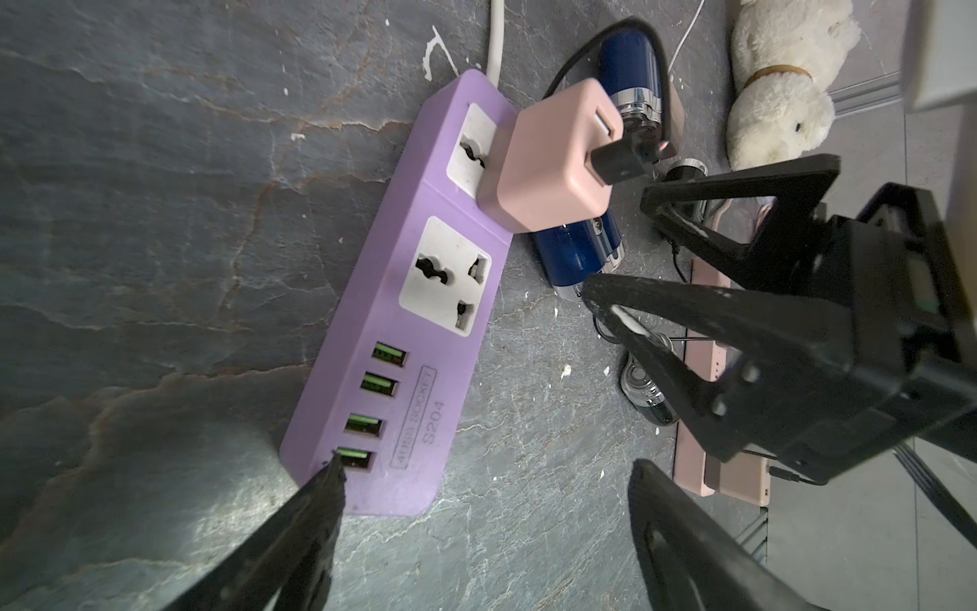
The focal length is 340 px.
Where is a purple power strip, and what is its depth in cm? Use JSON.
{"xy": [395, 482], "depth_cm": 11.5}
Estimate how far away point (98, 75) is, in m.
0.09
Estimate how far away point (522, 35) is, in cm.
20.2
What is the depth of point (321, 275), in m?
0.13
